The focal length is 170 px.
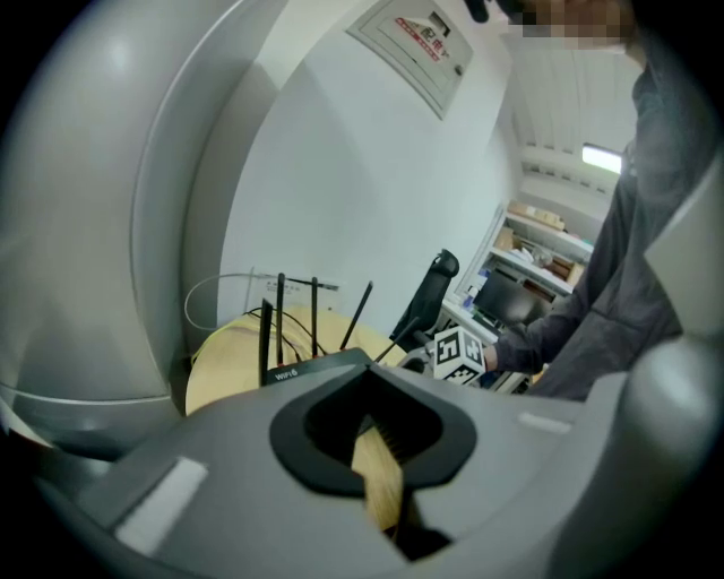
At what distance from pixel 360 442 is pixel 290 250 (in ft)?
1.697

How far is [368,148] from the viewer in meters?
0.441

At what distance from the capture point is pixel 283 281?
0.227 metres

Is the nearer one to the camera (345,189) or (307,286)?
(345,189)

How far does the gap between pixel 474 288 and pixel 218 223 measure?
6.105 ft

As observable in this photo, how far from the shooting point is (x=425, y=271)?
89.3 cm

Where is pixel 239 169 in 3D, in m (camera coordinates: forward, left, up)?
(0.327, 0.319, 0.307)

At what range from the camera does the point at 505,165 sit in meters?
1.175

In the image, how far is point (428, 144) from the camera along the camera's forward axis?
51.7 cm

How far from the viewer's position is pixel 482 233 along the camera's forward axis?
151.6cm

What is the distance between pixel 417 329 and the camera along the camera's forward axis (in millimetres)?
1284

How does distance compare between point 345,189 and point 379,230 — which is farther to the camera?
point 379,230

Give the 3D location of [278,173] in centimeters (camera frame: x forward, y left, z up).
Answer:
(37.2, 22.3, 30.2)

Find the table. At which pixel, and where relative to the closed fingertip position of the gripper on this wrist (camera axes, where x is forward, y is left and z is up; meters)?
(227, 363), offset (0.161, 0.278, -0.097)

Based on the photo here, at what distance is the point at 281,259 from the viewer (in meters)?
0.492

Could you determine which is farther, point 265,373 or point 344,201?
point 344,201

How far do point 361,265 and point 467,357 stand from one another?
0.499 meters

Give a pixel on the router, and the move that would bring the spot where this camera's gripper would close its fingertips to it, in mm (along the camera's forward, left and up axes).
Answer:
[312, 365], offset (210, 111, -104)

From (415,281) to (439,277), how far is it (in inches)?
19.81
